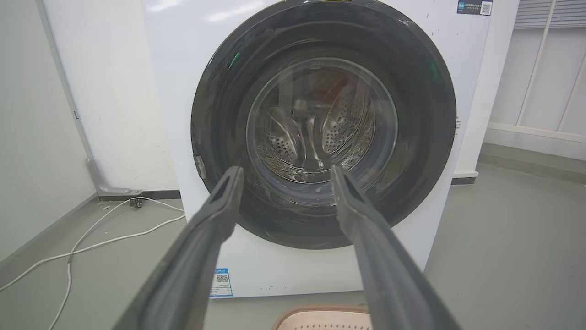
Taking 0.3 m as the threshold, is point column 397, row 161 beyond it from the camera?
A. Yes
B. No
A
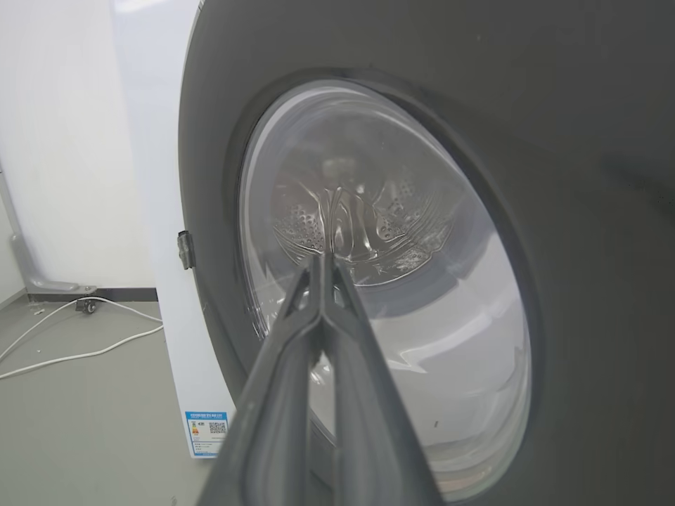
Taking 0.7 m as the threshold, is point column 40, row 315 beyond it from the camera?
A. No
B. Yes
B
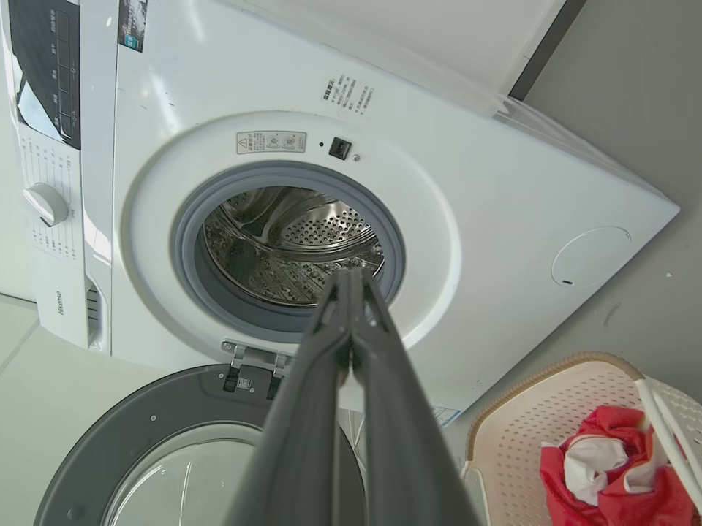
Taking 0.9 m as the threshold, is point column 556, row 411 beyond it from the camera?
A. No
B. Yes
A
